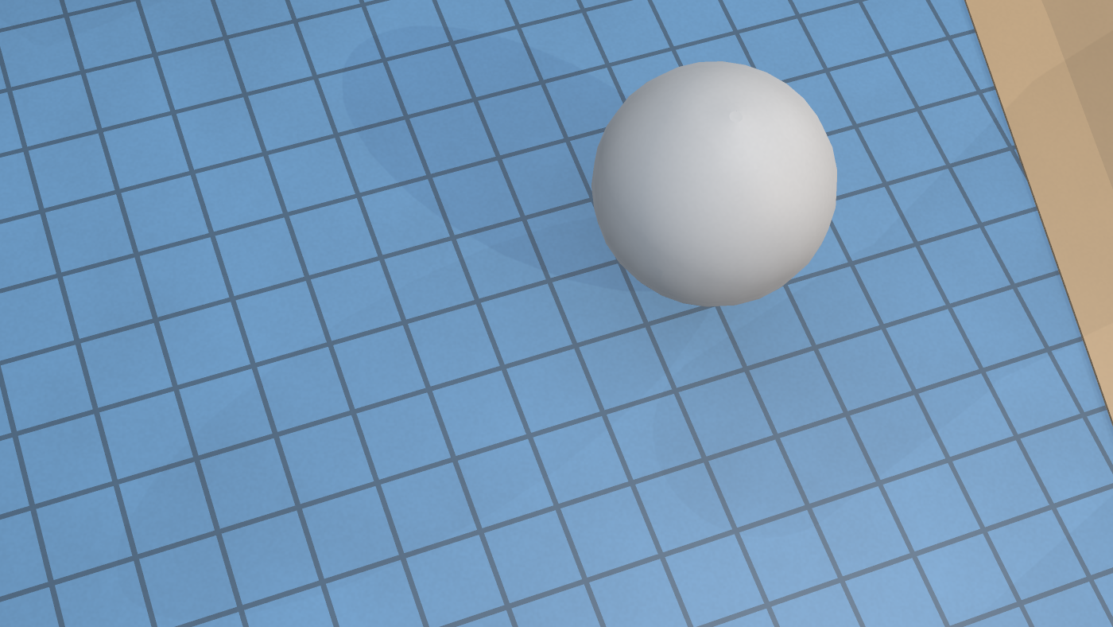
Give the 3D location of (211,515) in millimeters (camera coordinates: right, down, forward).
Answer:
(-61, 36, 295)

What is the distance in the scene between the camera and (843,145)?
1.122ft

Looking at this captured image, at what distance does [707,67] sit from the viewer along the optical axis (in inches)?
11.77

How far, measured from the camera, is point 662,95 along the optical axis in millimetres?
295

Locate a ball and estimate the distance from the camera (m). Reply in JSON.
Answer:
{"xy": [714, 184], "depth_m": 0.286}

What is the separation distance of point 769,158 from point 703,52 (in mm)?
68

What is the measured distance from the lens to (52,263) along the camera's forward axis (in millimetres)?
314

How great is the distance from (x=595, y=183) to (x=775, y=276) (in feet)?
0.121

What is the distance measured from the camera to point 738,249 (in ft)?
0.951

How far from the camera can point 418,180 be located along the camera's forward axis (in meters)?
0.330

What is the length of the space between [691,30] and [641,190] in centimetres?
7.3

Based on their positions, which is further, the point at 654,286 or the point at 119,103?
the point at 119,103

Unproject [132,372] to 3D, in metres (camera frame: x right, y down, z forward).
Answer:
(-0.078, 0.011, 0.306)

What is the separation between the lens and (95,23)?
1.115ft

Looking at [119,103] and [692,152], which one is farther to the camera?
[119,103]

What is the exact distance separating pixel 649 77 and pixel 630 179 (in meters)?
0.059

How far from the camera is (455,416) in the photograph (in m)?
0.307
